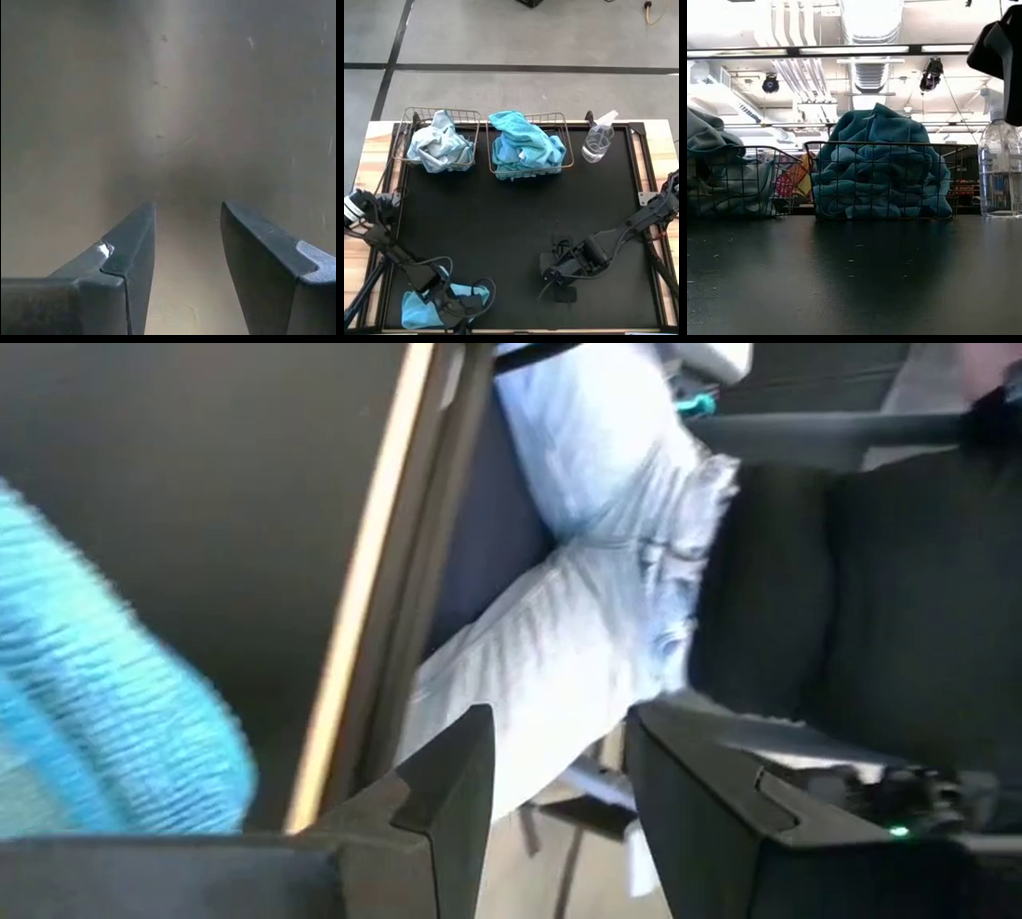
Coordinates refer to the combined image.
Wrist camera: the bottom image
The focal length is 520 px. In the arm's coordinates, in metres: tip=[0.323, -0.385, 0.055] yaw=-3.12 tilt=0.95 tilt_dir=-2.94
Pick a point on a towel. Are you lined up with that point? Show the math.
Towel: pixel (110, 742)
Going straight down, the gripper lands at: (411, 688)
Offset right in the image ≈ -0.066 m
Offset up in the image ≈ 0.008 m, ignoring height (the point only appears below the landing spot because of the viewpoint)
Image right, in the arm's axes = (cos(yaw), sin(yaw)) = (cos(-3.12), sin(-3.12)) = (-1.000, -0.022)
Image up, in the arm's axes = (-sin(yaw), cos(yaw)) = (0.022, -1.000)
Move = offset right · image right + offset up · image up = -0.066 · (-1.000, -0.022) + 0.008 · (0.022, -1.000) = (0.066, -0.007) m
New position = tip + move = (0.323, -0.385) + (0.066, -0.007) = (0.389, -0.392) m
Distance to move = √(0.066² + (-0.007)²) = 0.066 m
Lined up (within 0.02 m)? 0.066 ≥ 0.02, so no
